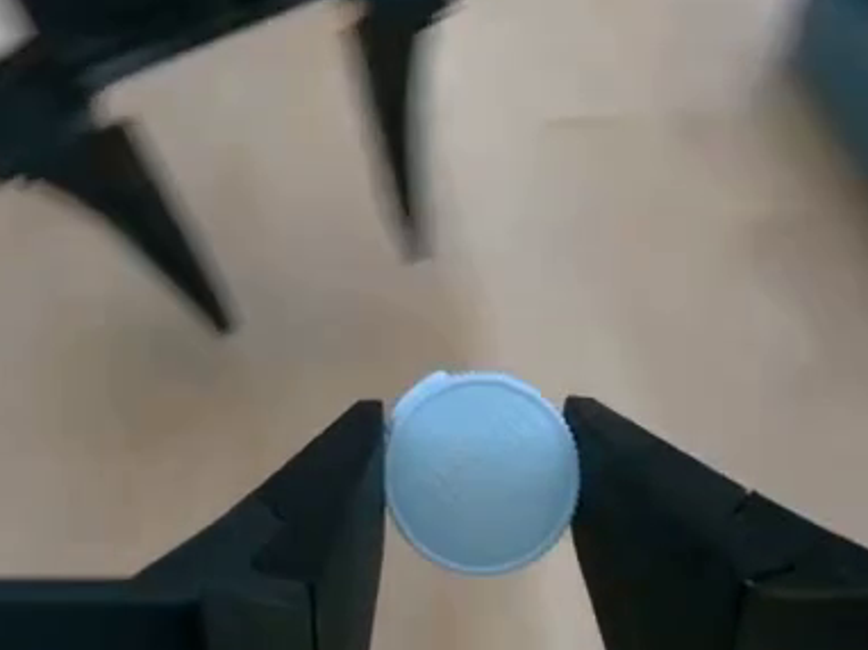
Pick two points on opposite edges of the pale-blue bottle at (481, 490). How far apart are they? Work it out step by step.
Physical size ≈ 2.6 cm
Edge pixels: (481, 371), (481, 573)
Apparent size = 573 - 371 = 202 px
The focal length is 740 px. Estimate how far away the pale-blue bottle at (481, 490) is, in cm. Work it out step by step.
Depth = focal length * physical size / apparent size = 740 * 2.6 / 202 = 9.5 cm
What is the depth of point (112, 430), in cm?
22.1
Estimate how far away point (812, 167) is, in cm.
29.9
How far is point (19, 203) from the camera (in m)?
0.281
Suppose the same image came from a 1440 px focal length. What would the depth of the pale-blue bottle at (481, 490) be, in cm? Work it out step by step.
Depth = focal length * physical size / apparent size = 1440 * 2.6 / 202 = 18.5 cm
